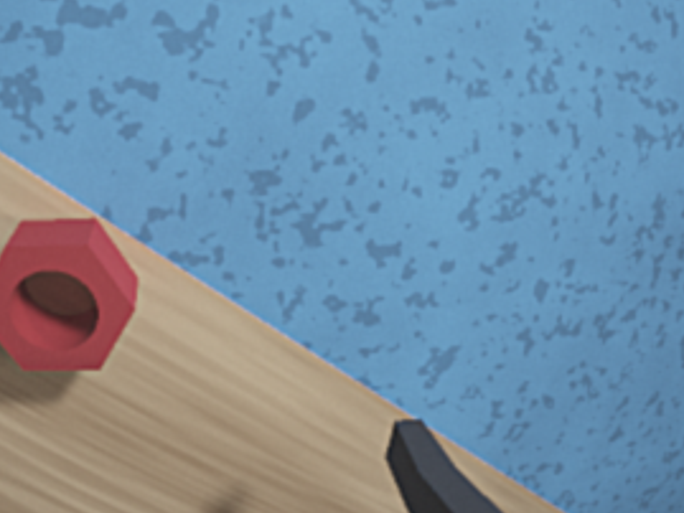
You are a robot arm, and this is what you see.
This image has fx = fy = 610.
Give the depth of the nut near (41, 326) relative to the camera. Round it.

13 centimetres.

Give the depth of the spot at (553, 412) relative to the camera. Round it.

20 centimetres.

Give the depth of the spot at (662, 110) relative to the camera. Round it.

16 centimetres.

